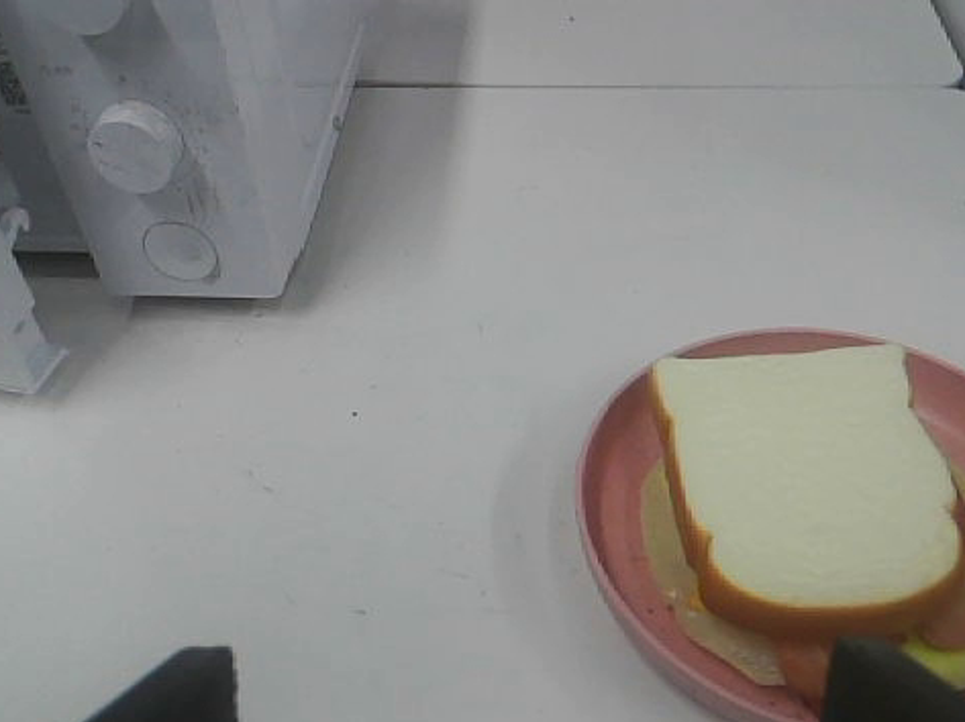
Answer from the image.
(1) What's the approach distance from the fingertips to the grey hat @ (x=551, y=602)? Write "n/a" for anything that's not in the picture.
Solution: n/a
